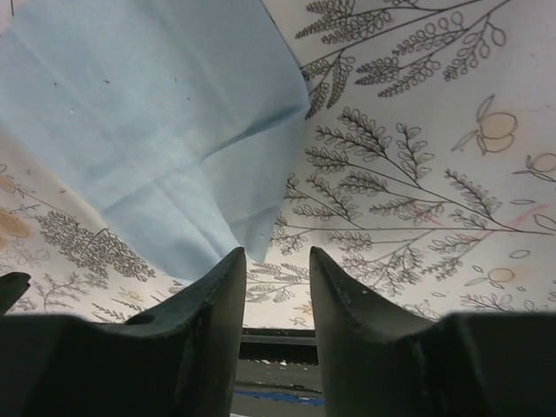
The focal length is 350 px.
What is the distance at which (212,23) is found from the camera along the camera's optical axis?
104mm

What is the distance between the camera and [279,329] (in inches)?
8.75

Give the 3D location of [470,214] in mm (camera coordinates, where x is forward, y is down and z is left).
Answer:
(125, 2, -70)

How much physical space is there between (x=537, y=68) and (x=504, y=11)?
1.8 cm

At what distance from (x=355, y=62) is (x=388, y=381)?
0.086 m

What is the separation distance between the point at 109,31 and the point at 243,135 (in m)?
0.055

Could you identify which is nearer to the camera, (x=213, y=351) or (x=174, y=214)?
(x=213, y=351)

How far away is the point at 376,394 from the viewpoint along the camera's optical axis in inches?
2.10

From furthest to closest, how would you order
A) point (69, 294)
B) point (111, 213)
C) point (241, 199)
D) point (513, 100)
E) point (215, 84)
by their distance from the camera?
point (69, 294) > point (111, 213) > point (241, 199) > point (215, 84) > point (513, 100)

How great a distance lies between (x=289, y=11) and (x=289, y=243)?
3.80 inches

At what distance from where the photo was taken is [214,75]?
0.115m

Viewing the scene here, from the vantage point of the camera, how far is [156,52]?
0.378 feet

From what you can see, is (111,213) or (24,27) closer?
(24,27)

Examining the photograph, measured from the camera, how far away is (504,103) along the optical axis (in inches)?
3.82

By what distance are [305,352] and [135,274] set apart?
126 mm

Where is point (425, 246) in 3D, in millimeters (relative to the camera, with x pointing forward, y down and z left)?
(141, 16, -60)

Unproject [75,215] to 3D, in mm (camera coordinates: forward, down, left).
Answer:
(194, 4, 114)

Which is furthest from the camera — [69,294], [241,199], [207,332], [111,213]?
[69,294]

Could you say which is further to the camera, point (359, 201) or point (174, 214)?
point (174, 214)

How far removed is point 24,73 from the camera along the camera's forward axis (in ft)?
0.446

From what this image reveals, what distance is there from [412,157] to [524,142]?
0.105 feet

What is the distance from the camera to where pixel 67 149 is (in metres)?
0.158

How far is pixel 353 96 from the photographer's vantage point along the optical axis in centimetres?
10.8
